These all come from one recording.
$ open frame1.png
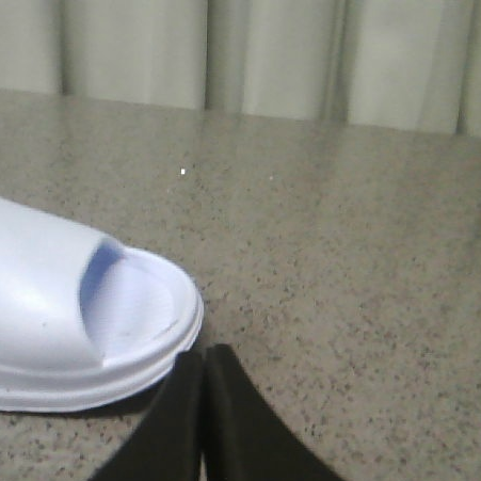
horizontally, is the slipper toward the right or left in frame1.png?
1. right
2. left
2
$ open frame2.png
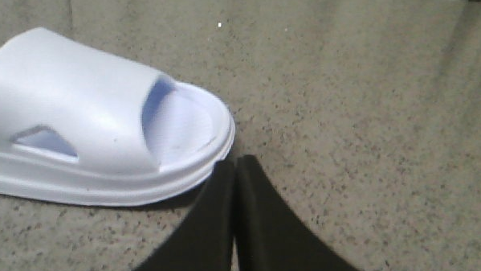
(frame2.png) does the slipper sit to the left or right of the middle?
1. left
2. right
1
